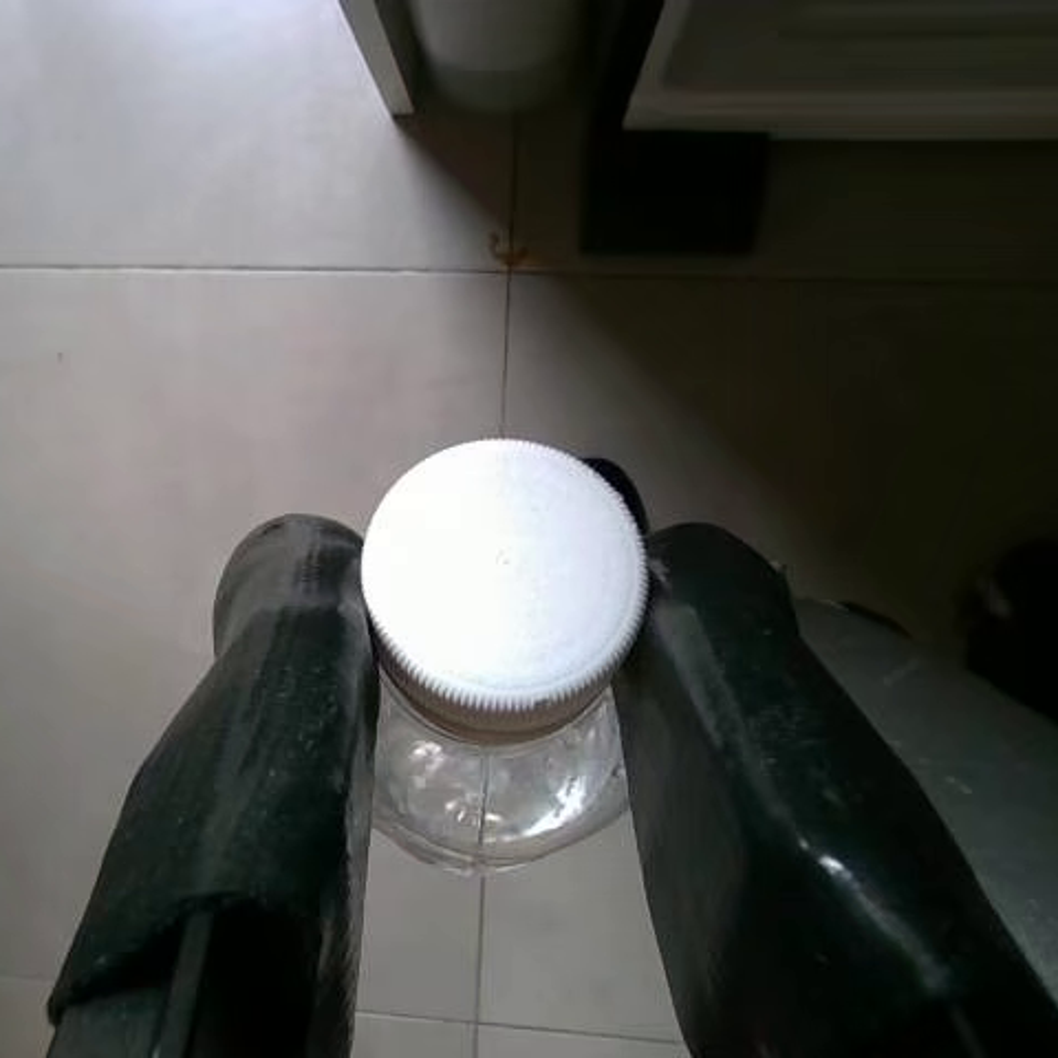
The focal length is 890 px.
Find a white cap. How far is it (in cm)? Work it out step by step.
Pixel: (501, 574)
Edge pixels: (504, 441), (504, 737)
Apparent size = 737 − 441 = 296 px
True size ≈ 3.0 cm
Distance = focal length × true size / apparent size = 890 × 3.0 / 296 = 9.0 cm
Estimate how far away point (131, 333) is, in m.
0.649
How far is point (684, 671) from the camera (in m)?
0.074
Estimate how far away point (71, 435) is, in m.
0.666
